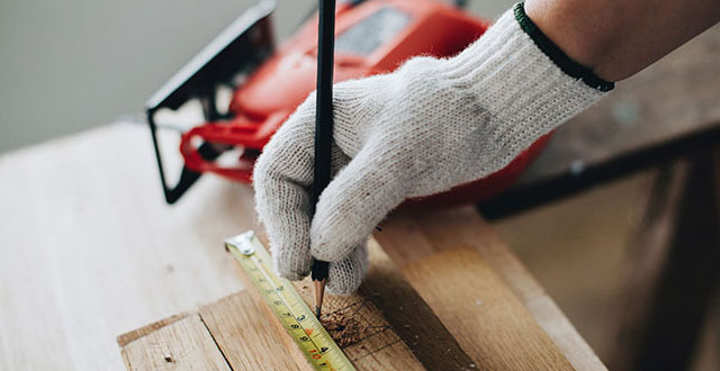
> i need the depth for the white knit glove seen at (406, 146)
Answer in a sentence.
The distance between the camera and the white knit glove seen at (406, 146) comes out to 18.9 inches.
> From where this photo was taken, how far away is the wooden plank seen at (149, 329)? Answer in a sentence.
The wooden plank seen at (149, 329) has a depth from the camera of 21.0 inches.
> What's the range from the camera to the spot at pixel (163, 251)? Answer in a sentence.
The camera sees the spot at pixel (163, 251) at a depth of 24.2 inches.
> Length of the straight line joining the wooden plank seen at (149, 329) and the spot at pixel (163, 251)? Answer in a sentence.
The distance of the wooden plank seen at (149, 329) from the spot at pixel (163, 251) is about 3.6 inches.
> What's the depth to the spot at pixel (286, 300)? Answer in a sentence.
The estimated depth of the spot at pixel (286, 300) from the camera is 20.7 inches.
